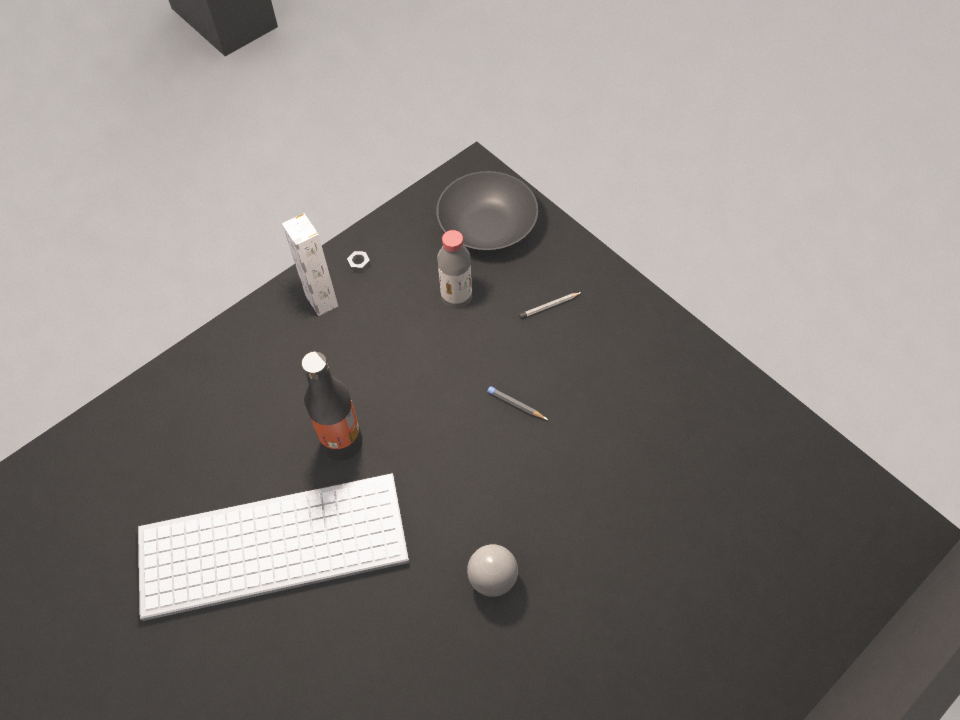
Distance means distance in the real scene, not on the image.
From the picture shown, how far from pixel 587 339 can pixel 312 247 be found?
44.3cm

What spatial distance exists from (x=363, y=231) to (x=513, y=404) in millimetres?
418

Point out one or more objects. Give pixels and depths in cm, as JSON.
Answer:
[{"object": "box", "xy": [310, 263], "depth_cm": 129.6}, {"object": "pencil", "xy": [515, 402], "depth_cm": 130.9}]

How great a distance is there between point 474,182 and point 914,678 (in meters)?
1.022

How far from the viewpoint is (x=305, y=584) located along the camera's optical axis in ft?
3.868

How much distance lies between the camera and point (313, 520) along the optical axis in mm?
1216

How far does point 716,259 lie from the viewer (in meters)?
2.550

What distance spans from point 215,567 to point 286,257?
1.527 meters

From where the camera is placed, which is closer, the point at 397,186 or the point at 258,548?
the point at 258,548

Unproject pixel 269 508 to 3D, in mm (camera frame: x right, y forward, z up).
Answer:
(-293, 1223, -206)

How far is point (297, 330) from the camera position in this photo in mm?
1393

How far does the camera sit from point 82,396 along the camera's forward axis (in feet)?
7.727

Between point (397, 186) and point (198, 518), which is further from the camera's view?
point (397, 186)

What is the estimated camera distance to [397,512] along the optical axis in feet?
4.002

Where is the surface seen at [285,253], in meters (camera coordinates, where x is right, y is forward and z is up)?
(-0.572, 2.589, 0.313)

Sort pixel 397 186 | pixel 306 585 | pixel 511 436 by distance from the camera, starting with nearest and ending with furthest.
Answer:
pixel 306 585
pixel 511 436
pixel 397 186

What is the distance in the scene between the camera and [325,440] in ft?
4.015

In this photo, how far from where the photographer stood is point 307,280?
4.336 ft
